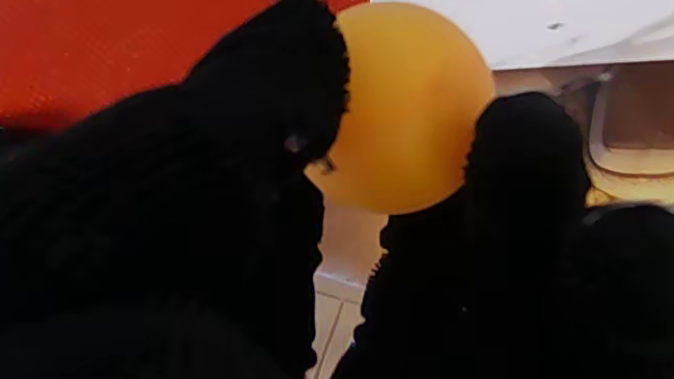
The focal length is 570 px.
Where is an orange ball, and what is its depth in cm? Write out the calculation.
Position in the image: (422, 83)
Edges: (386, 213), (425, 9)
Span in pixels = √((425 − 386)² + (213 − 9)²) = 208 px
True span ≈ 4.2 cm
Depth = focal length × true span ÷ span in pixels = 570 × 4.2 ÷ 208 = 11.5 cm
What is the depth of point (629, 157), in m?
0.479
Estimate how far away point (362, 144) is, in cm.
11.1
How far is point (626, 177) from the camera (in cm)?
47.4
